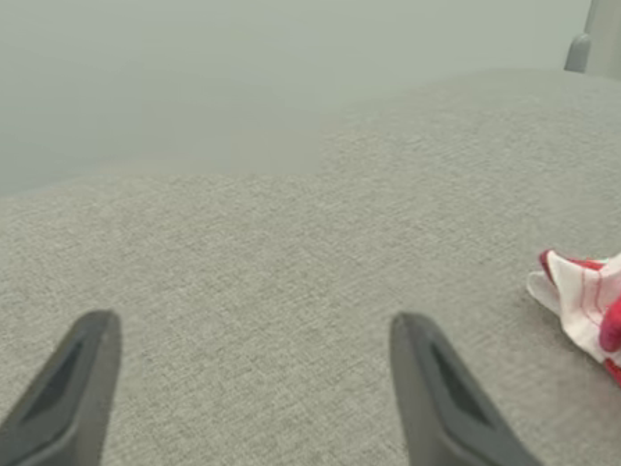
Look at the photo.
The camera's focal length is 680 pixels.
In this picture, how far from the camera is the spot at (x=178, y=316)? 23.6 cm
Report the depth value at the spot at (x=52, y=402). 8.4 cm
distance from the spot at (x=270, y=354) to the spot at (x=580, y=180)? 23.2 cm
